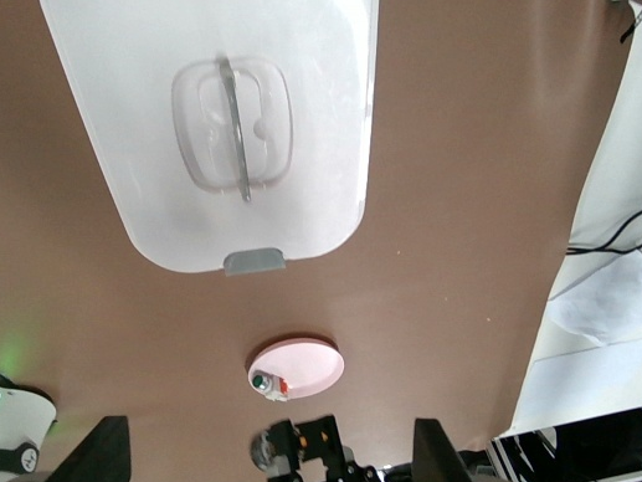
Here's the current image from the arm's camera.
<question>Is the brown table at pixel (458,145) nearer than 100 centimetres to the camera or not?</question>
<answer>Yes.</answer>
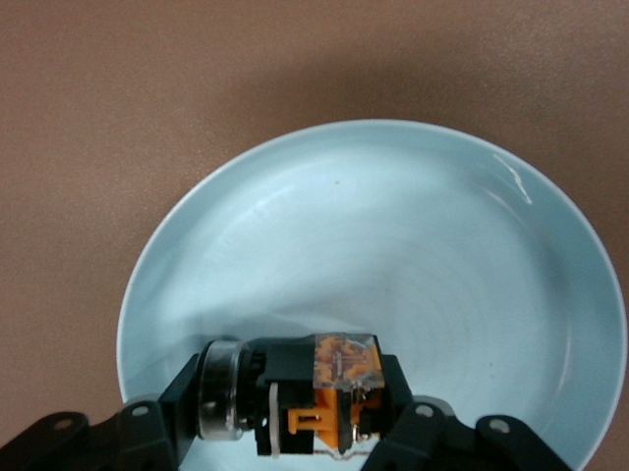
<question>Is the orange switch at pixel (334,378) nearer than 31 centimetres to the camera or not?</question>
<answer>Yes.</answer>
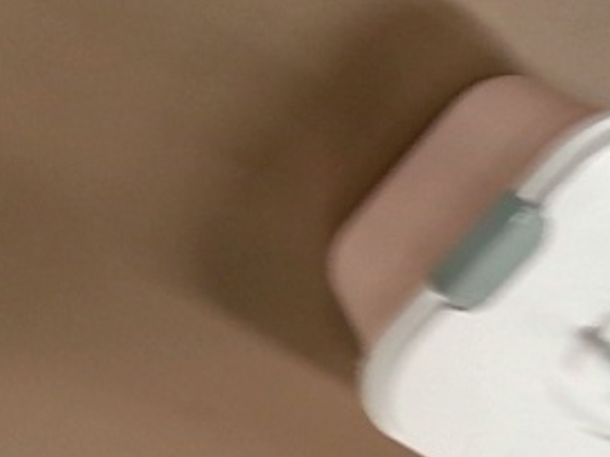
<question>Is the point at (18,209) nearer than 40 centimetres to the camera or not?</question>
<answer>No.</answer>
